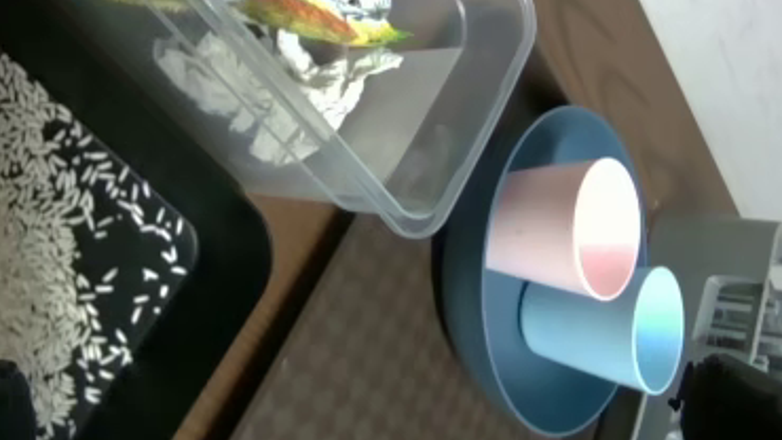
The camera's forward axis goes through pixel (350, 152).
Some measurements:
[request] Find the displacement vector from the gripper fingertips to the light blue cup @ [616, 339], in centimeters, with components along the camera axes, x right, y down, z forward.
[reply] 15.4, 7.5, 30.1
